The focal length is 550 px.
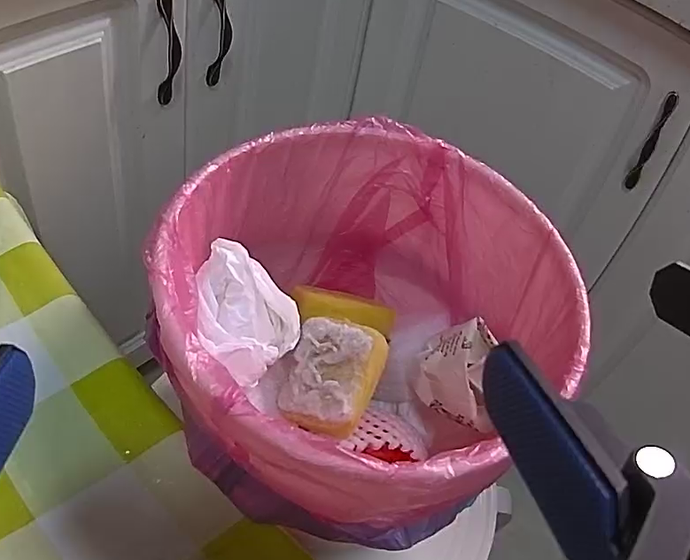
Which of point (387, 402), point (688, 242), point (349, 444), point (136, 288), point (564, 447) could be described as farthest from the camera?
point (136, 288)

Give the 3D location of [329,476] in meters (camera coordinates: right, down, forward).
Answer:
(-0.004, 0.077, 0.205)

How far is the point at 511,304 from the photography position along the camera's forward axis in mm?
355

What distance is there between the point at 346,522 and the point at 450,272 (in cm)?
21.2

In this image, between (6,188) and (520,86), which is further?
(520,86)

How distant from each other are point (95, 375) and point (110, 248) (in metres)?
0.356

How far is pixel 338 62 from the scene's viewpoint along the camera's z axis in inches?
28.34

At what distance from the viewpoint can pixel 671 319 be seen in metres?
0.146

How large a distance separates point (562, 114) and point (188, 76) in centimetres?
43.2

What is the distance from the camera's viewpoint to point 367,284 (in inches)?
17.65

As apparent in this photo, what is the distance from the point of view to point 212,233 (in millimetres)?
330

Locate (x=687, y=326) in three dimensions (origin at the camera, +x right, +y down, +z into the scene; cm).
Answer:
(10.4, 1.8, 14.1)

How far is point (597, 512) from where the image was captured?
74 mm

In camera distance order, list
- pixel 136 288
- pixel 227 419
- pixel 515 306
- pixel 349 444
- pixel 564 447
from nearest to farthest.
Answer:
pixel 564 447 < pixel 227 419 < pixel 349 444 < pixel 515 306 < pixel 136 288

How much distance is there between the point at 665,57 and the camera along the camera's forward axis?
473 millimetres

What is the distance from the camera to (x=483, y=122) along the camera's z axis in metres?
0.674

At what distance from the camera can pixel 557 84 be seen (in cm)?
57.6

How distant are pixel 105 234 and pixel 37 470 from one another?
39.1 centimetres

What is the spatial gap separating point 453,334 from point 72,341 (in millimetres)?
243

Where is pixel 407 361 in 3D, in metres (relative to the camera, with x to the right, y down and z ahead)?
(0.045, 0.058, 0.387)

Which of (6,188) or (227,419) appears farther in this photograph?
(6,188)

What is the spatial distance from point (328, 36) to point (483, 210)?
0.427m

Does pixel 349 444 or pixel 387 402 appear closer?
pixel 349 444
